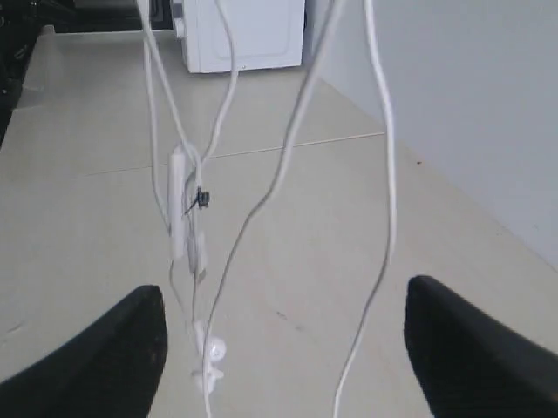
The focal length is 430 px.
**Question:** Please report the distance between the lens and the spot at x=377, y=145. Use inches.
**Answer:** about 31.6 inches

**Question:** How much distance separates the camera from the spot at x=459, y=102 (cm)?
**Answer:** about 65.4 centimeters

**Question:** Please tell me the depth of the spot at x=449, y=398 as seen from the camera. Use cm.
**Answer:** about 9.4 centimeters

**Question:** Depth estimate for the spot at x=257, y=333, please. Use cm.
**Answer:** about 45.5 centimeters

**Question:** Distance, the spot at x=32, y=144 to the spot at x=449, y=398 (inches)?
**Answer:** about 33.0 inches

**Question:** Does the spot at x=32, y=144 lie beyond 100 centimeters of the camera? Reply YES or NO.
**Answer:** NO

